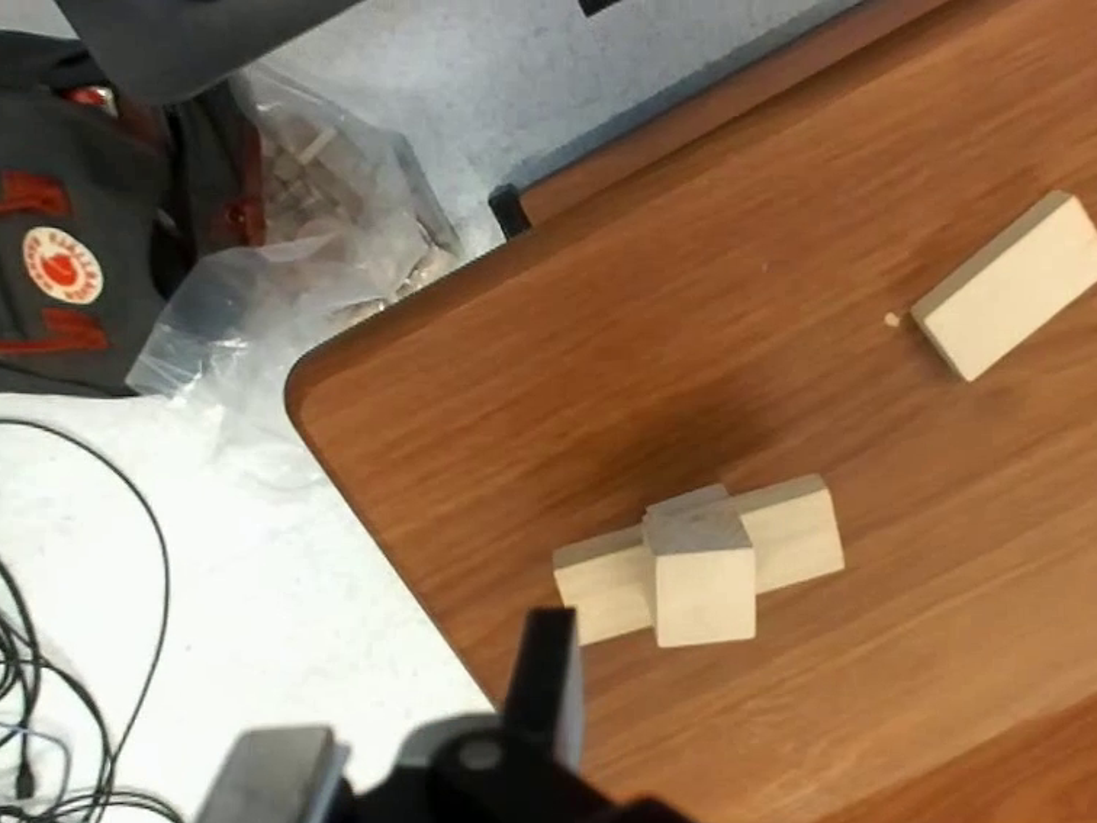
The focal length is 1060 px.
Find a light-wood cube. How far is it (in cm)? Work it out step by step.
Location: (1044, 263)
Endpoints: (938, 347), (1091, 223)
Size in the image = √((1091 − 938)² + (347 − 223)²) = 197 px
Physical size ≈ 5.9 cm
Depth = focal length × physical size ÷ size in the image = 1060 × 5.9 ÷ 197 = 31.7 cm
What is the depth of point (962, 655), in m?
0.403
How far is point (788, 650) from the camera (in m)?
0.393
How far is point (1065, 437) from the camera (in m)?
0.375
